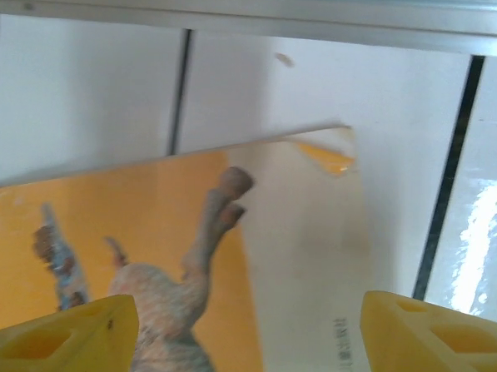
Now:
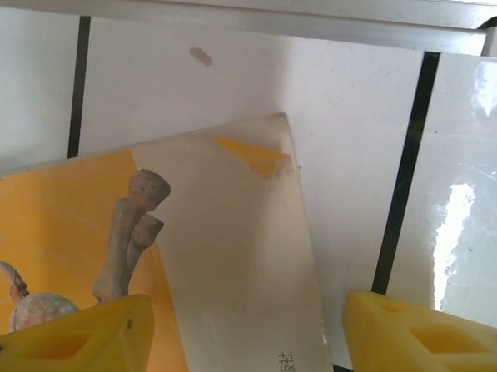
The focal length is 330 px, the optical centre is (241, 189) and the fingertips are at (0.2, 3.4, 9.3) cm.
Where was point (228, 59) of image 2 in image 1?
[307, 63]
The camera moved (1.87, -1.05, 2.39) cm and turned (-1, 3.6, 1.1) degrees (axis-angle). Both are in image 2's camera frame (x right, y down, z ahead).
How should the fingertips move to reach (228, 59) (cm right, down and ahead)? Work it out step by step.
Same point in image 1: (307, 63)
Lens distortion: small
Corrected for the turn = (307, 63) rotated by (1, -3.6, -1.1) degrees = (284, 57)
Parallax in x = 284 - 228 = 56 px
Pixels from centre = 284 - 241 = 43 px
Depth = (focal length * move right - pixels from centre * move ahead) / parallax = (330 * 1.87 - 43 * 2.39) / 56 = (617.1 - 102.77) / 56 = 514.33 / 56 = 9.2 cm
Right of the camera = (x - centre x) * depth / focal length = (228 - 241) * 9.2 / 330 = -0.4 cm
Down from the camera = (y - centre y) * depth / focal length = (59 - 189) * 9.2 / 330 = -3.6 cm
Offset = (right, down, depth) - fingertips = (-0.4, -3.6, 9.2) - (0.2, 3.4, 9.3) = (-0.6, -7.0, -0.1) cm
Between the fingers? no
